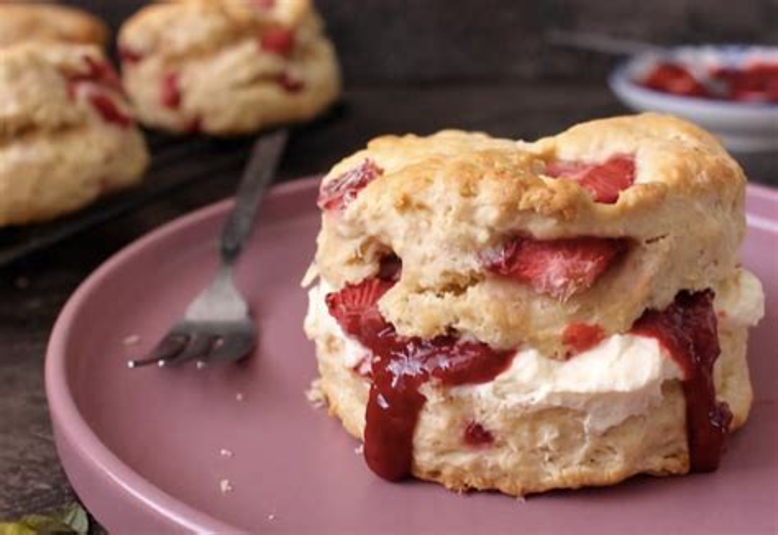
Query: what is distance of the metal fork to the camera
Result: 37.4 centimeters
Query: Say the depth of the sliced strawberry seen at column 555, row 263.
Result: 29.6 centimeters
Query: Depth estimate for the top half of scone seen at column 535, row 227, please.
Result: 29.5 centimeters
Query: Estimate the distance from the camera to the baked scone with strawberry pieces seen at column 535, row 306.
Result: 29.9 centimeters
Query: depth from camera for the whipped cream filling
Result: 29.8 centimeters
Query: Which one is less deep in the scene, the spot at pixel column 71, row 114 or the spot at pixel column 606, row 153?
Result: The spot at pixel column 606, row 153
Query: how far apart the baked scone with strawberry pieces seen at column 535, row 306 and the sliced strawberry seen at column 555, row 263
Result: 0.8 centimeters
